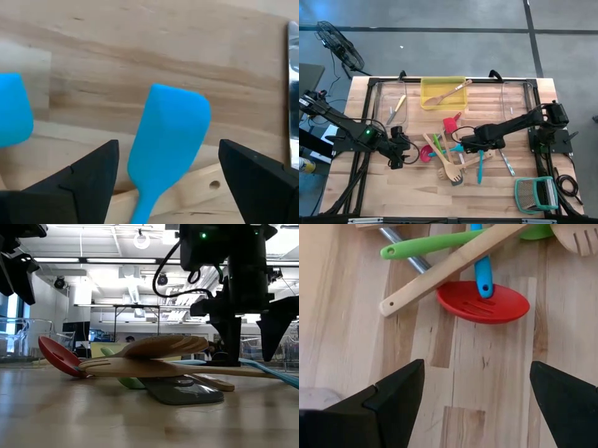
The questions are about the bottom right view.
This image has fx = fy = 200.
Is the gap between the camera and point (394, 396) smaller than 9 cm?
Yes.

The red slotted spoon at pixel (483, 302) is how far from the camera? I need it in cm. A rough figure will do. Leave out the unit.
21

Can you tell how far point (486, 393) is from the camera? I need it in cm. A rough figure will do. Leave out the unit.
21

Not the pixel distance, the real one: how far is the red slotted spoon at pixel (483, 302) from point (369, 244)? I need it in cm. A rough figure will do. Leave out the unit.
17

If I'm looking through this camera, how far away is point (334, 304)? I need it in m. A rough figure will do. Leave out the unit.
0.25

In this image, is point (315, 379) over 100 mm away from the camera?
Yes.

